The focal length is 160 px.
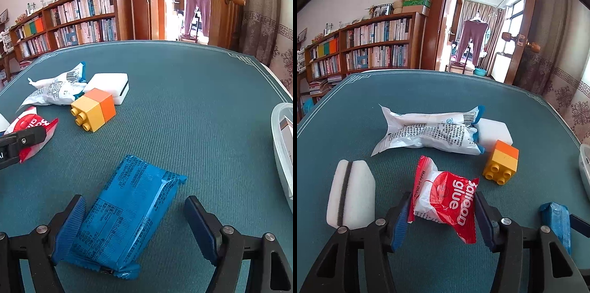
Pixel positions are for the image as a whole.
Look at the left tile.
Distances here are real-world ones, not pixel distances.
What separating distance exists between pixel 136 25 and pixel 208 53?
3.509 feet

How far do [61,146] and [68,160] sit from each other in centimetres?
2.4

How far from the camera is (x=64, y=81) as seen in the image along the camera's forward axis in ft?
0.600

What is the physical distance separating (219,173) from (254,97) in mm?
186

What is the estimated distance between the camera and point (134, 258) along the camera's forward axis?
0.297ft

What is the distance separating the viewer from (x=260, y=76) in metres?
0.286

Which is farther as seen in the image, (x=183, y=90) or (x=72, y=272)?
(x=183, y=90)

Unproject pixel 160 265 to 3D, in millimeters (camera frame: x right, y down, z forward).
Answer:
(12, 85, 91)

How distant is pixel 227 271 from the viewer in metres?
0.043

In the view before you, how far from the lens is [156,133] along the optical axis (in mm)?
171

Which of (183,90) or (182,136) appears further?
(183,90)

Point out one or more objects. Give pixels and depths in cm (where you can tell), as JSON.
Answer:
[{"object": "blue snack packet", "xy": [126, 220], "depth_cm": 9.5}, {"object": "clear plastic tub", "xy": [281, 144]}]

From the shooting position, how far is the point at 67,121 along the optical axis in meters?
0.189

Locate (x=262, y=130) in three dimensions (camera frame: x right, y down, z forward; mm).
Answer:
(159, -23, 174)

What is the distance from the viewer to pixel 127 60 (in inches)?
12.13

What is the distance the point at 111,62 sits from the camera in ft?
1.006

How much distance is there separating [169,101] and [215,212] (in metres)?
0.149

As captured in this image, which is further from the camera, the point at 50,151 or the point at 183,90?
the point at 183,90
